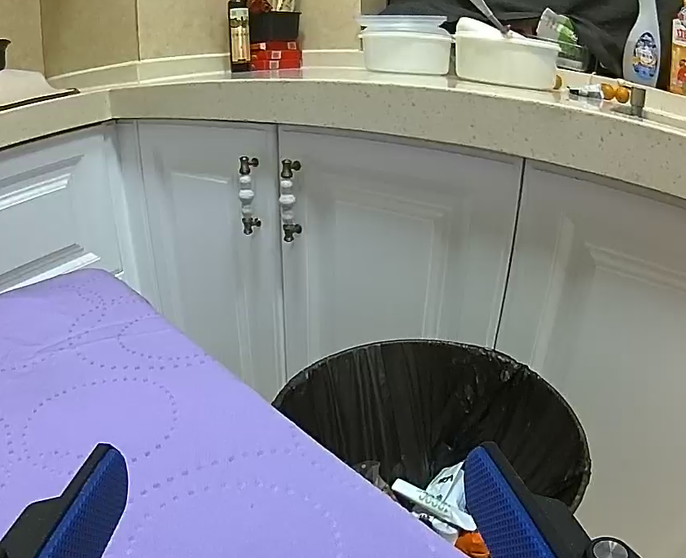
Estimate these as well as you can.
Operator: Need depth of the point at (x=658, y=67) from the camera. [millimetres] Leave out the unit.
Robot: 822
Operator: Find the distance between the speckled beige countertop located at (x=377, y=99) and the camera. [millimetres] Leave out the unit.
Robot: 555
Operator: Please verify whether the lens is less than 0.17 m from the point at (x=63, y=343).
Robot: No.
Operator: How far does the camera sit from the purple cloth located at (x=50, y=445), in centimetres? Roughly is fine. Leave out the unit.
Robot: 26
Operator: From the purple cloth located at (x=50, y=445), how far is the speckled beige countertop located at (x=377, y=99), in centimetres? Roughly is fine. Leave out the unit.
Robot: 48
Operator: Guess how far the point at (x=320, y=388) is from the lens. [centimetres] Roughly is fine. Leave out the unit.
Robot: 48
